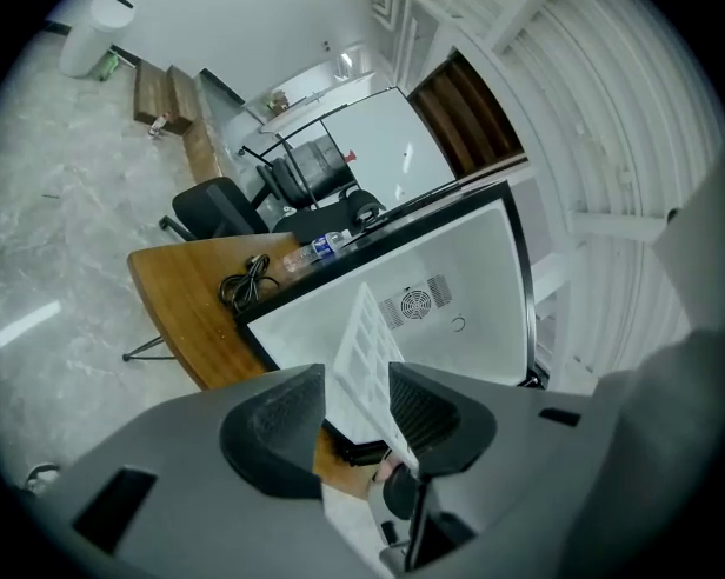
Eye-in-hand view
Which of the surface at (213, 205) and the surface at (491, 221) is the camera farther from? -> the surface at (213, 205)
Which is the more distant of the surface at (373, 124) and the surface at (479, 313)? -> the surface at (373, 124)
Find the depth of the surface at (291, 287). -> ~23.1 cm
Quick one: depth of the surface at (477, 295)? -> ~39.4 cm
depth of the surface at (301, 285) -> ~23.0 cm
